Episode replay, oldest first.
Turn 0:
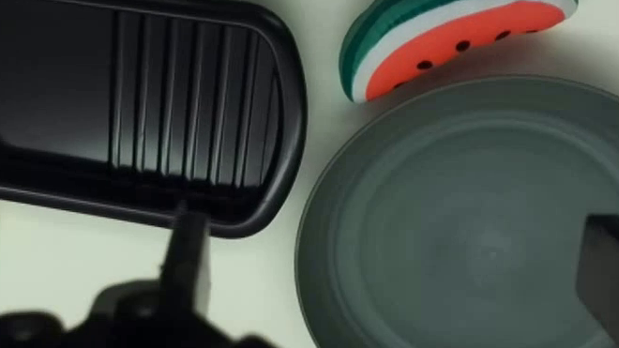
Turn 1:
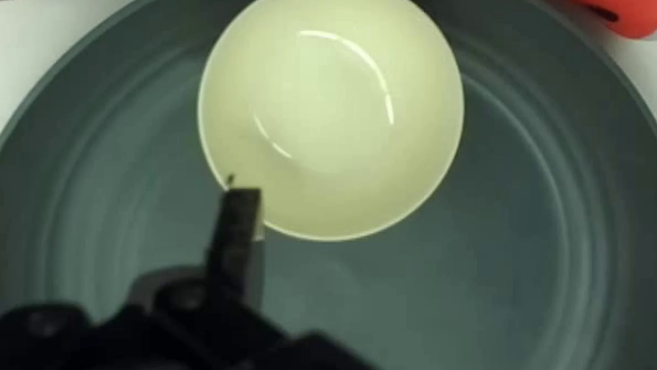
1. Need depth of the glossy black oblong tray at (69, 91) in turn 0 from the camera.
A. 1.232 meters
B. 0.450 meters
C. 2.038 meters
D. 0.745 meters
B.
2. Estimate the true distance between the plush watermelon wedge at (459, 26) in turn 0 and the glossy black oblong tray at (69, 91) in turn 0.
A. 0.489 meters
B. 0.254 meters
B.
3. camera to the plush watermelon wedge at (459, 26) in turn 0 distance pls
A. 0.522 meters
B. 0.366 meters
B.
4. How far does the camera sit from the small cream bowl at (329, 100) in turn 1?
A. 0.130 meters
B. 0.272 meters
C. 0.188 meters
B.
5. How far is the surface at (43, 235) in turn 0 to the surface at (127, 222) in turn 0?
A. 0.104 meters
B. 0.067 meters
B.
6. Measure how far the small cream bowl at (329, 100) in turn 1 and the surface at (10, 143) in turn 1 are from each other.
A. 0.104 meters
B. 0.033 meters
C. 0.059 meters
A.
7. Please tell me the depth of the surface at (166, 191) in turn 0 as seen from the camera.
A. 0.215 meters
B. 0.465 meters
B.
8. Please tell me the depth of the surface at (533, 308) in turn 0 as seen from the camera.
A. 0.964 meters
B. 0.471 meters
B.
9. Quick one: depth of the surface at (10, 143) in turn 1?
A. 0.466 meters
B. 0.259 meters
B.
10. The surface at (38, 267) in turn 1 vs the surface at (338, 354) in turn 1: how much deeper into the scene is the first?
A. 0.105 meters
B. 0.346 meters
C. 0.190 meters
C.
